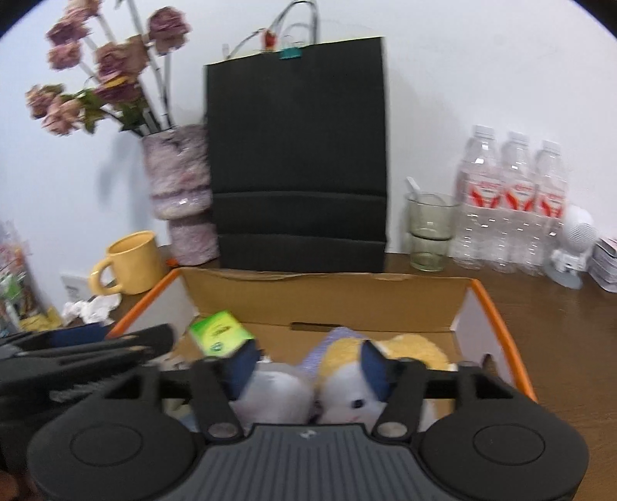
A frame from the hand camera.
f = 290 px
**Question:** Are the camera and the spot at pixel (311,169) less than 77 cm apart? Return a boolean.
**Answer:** True

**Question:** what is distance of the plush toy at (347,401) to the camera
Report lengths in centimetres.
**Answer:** ~13.7 cm.

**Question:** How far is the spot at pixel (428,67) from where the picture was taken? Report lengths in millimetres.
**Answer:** ~321 mm.

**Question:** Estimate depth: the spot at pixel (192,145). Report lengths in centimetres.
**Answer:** ~38.8 cm.

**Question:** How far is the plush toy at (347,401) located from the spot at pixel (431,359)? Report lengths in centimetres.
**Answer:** ~9.2 cm.

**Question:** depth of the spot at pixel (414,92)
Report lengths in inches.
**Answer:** ~13.8 in.

